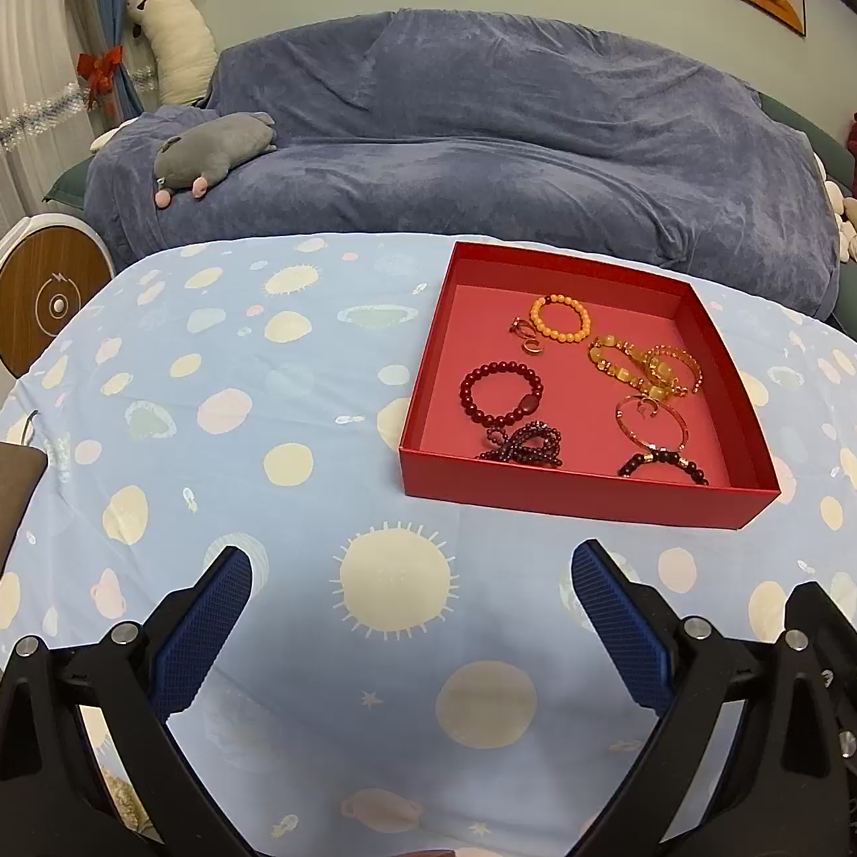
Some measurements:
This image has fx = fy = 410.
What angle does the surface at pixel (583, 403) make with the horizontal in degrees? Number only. 1
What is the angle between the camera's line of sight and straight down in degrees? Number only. 39
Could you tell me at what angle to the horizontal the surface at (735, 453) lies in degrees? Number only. 88
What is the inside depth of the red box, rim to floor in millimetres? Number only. 46
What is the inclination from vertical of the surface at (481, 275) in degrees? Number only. 4
